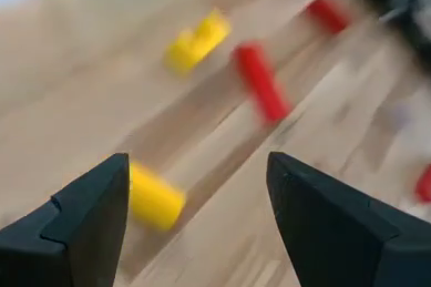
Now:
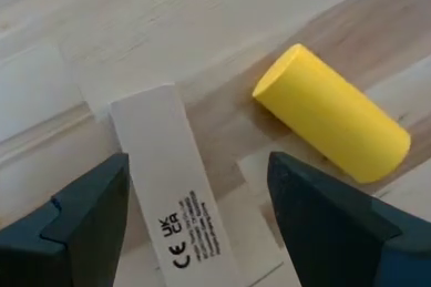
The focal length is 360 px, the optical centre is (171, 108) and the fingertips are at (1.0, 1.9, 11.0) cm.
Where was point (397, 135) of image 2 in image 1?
[174, 199]
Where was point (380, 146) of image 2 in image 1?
[166, 208]
